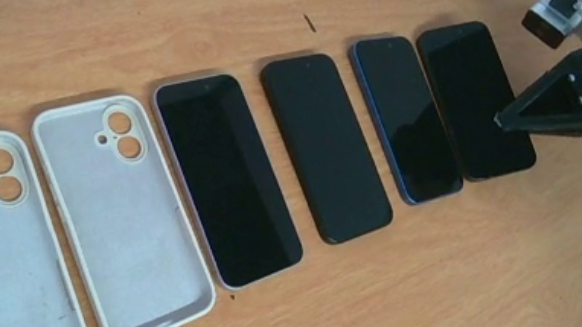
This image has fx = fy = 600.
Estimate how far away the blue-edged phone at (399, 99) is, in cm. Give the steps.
Physical span ≈ 14.6 cm
Endpoints: (376, 38), (436, 198)
Apparent span = √((436 - 376)² + (198 - 38)²) = 171 px
Distance = focal length × physical span / apparent span = 600 × 14.6 / 171 = 51.2 cm
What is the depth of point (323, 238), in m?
0.435
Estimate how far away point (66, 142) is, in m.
0.370
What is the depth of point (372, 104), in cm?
49.1
